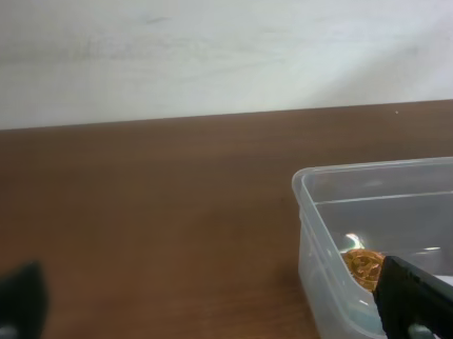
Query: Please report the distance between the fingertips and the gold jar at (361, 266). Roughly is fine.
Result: 7 inches
